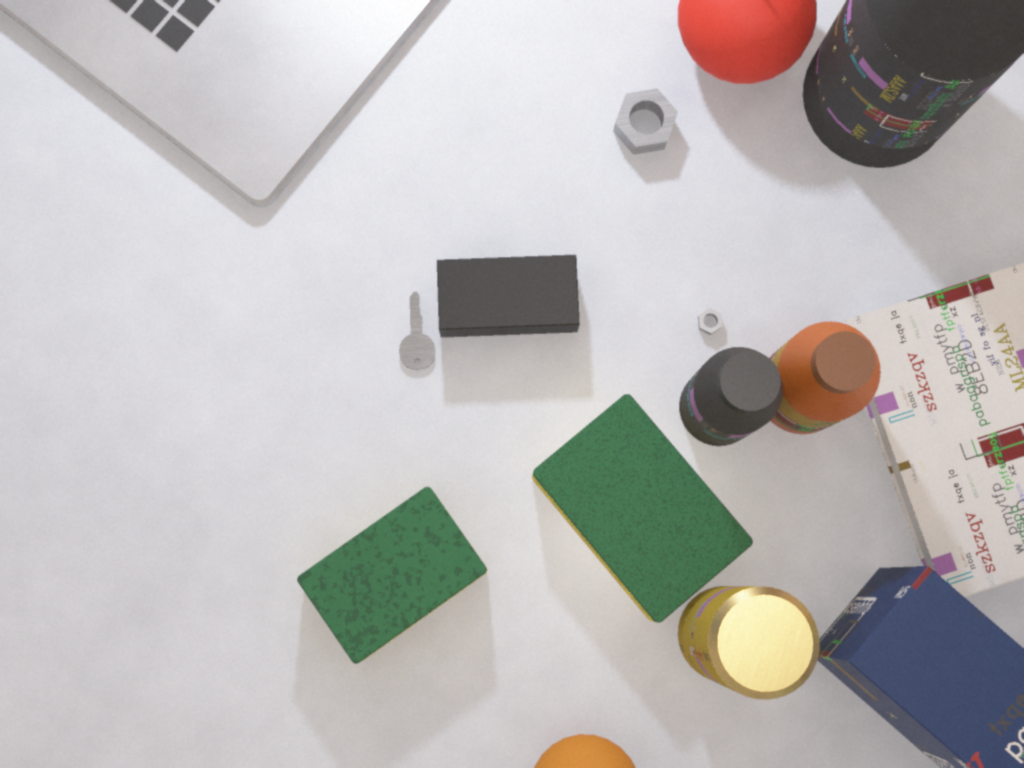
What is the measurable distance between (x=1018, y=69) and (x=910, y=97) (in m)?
0.167

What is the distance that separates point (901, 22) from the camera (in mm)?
698

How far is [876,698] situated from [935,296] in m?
0.227

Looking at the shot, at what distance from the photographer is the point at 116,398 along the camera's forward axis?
0.859 metres

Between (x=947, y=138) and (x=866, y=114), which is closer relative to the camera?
(x=866, y=114)

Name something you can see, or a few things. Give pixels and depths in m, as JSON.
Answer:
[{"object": "box", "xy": [507, 296], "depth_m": 0.840}, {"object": "nut", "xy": [715, 316], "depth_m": 0.863}]

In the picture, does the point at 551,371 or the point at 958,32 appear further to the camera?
the point at 551,371

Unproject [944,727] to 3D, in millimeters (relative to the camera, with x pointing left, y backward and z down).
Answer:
(-212, -739, 169)

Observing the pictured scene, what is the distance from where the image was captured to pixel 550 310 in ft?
2.752

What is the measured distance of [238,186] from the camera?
0.863 m

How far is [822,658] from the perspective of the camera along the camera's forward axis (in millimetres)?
814

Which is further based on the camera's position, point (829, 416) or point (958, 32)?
point (829, 416)

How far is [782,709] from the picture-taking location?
2.750 feet

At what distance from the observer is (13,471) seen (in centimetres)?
85.3

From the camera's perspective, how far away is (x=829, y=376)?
0.750 meters

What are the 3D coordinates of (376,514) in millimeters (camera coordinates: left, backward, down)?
(77, -851, 74)

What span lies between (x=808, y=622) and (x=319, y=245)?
1.163ft

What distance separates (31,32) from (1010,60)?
54.5cm
